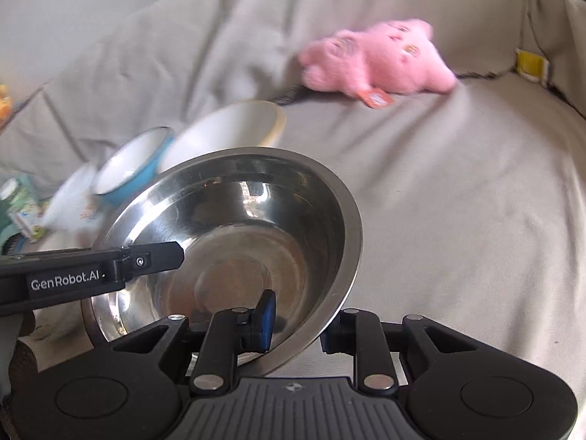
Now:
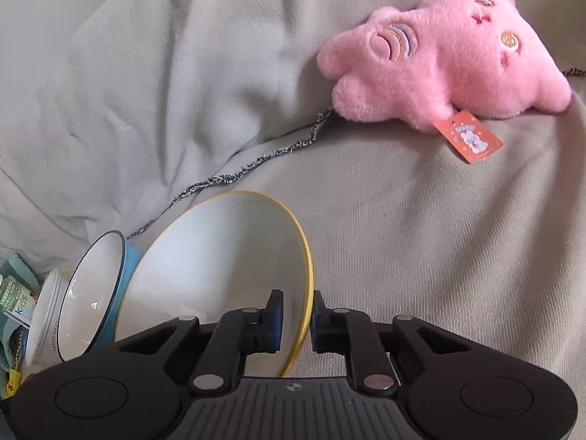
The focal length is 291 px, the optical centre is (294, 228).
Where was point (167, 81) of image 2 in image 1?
[205, 52]
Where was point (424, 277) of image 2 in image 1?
[336, 147]
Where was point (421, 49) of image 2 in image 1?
[355, 52]
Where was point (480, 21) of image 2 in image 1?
[392, 39]
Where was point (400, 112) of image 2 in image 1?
[339, 86]
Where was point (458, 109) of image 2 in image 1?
[374, 86]
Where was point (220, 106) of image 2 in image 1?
[235, 74]
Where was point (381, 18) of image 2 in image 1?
[338, 35]
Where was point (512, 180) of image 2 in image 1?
[394, 115]
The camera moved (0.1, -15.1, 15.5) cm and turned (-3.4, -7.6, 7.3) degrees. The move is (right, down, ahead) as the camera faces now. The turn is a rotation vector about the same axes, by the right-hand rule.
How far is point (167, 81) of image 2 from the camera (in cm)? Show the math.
Match in image 1: (205, 52)
Lens distortion: too large to triangulate
Depth: about 26.4 cm
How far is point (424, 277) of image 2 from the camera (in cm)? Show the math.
Match in image 1: (336, 147)
Lens distortion: too large to triangulate
Depth: about 15.8 cm
